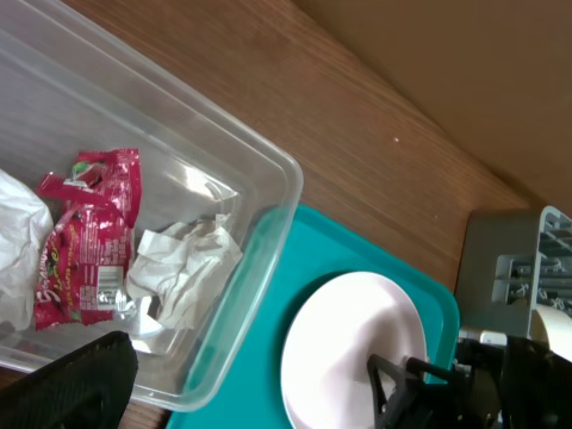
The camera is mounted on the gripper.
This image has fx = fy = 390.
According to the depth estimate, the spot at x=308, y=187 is 42.0 cm from the camera.
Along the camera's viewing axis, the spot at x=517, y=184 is 57.1 cm out.
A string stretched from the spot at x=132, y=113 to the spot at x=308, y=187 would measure 18.2 cm.
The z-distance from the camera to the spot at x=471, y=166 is 55.1 cm.
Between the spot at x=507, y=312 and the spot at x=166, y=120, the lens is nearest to the spot at x=166, y=120.
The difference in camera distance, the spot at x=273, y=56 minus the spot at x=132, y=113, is 8.2 cm.
